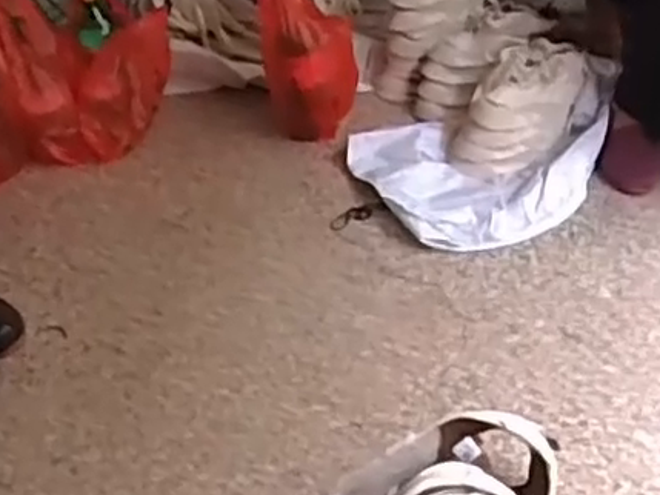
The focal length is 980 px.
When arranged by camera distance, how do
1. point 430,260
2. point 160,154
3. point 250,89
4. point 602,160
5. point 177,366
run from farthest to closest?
1. point 250,89
2. point 160,154
3. point 602,160
4. point 430,260
5. point 177,366

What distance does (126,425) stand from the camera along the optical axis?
3.842 ft

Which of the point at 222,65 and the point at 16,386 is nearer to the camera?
the point at 16,386

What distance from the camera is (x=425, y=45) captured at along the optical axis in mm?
1713

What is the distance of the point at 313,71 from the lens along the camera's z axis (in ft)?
5.273

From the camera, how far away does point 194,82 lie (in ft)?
5.773

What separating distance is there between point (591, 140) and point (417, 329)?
471mm

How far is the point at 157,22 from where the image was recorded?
1669mm

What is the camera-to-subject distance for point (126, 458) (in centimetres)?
113.1

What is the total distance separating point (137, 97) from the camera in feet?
5.475

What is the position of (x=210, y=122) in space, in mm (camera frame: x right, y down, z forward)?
(-217, -226, 1775)

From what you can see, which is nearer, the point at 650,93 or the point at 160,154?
the point at 650,93

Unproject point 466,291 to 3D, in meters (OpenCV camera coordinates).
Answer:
(0.185, 0.060, 1.319)

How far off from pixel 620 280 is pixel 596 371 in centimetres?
18.2

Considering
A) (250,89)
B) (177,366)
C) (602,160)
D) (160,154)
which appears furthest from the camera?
(250,89)

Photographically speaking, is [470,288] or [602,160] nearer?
[470,288]

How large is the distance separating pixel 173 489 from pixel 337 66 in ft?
2.638

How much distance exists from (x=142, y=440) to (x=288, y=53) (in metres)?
0.719

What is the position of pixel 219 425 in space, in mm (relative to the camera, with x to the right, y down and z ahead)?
(-131, 211, 1149)

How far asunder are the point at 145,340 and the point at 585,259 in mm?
611

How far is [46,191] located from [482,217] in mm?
731

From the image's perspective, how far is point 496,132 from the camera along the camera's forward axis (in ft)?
5.106

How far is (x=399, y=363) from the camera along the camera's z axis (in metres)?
1.199
